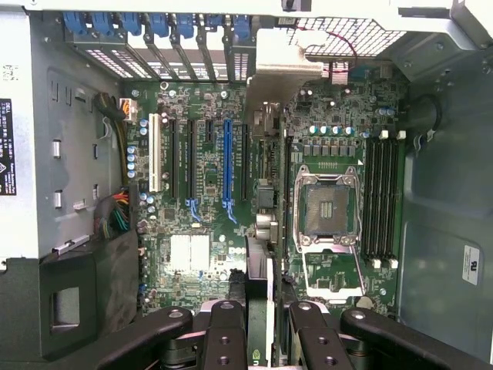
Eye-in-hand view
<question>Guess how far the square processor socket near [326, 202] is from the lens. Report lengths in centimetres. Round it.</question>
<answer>It's roughly 35 centimetres from the lens.</answer>
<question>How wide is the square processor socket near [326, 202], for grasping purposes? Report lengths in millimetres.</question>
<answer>The square processor socket near [326, 202]: about 52 millimetres.</answer>
